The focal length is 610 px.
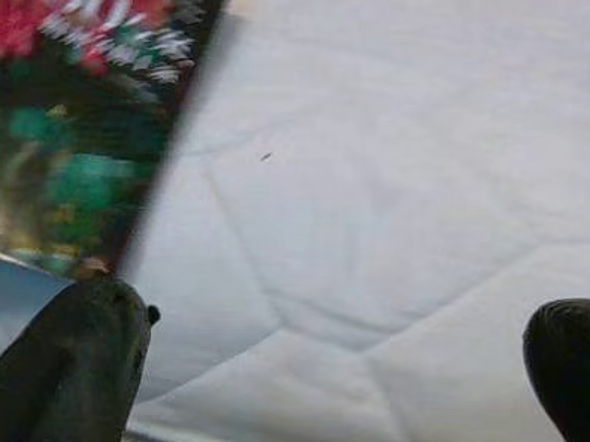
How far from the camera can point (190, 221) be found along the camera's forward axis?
0.271m

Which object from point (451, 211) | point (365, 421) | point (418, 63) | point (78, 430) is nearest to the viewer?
point (78, 430)

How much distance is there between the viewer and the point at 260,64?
34.2 centimetres

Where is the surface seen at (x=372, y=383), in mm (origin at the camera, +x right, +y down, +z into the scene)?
(31, 65, 238)

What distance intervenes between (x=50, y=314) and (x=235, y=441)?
19.1cm

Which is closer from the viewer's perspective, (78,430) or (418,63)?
(78,430)

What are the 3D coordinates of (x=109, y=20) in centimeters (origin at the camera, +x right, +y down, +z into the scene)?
(-8.4, -9.0, 27.9)

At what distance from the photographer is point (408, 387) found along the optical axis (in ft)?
0.774

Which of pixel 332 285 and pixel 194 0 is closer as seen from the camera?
pixel 332 285

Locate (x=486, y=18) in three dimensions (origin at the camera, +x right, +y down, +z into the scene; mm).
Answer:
(117, -123, 379)

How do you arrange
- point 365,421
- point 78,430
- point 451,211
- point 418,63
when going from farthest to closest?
point 418,63 → point 451,211 → point 365,421 → point 78,430

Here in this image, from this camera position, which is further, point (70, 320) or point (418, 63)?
point (418, 63)

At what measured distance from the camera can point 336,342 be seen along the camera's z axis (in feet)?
0.802

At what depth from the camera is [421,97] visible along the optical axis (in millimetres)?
324

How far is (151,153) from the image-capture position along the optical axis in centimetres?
27.6

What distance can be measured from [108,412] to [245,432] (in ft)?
0.582

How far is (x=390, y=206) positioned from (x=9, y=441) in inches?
9.04

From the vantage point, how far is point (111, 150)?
0.270 m

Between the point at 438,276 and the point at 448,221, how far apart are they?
0.095 feet

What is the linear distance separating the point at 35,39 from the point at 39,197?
0.070m

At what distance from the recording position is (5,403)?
6.3 cm

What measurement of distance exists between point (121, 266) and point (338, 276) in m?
0.094

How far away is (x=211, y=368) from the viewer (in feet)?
0.814
